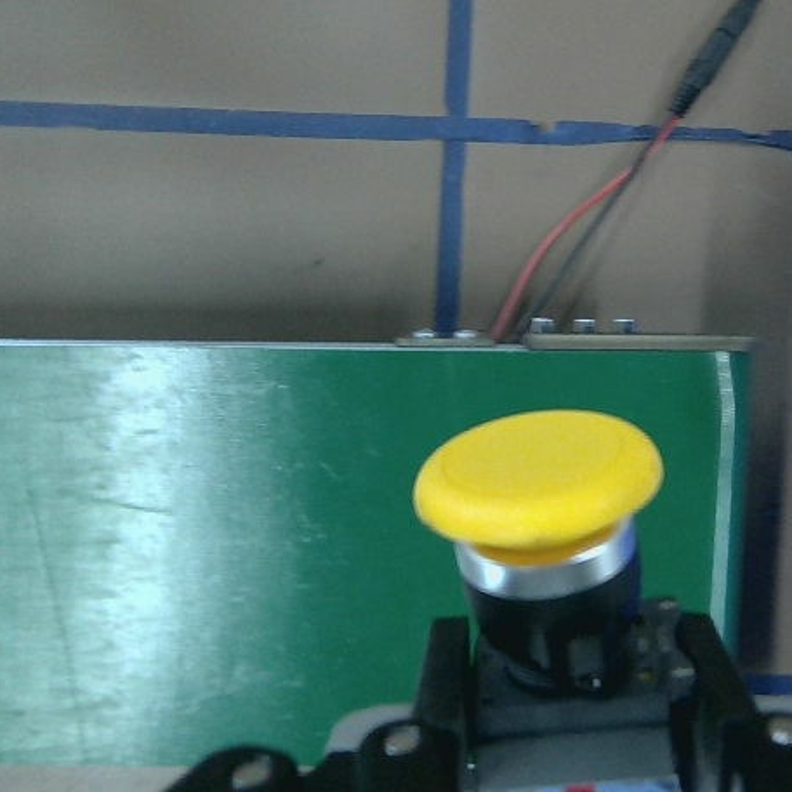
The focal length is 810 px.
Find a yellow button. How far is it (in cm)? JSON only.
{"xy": [530, 487], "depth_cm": 13.7}
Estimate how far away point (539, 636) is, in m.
0.136
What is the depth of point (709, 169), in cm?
33.3
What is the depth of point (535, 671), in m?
0.138
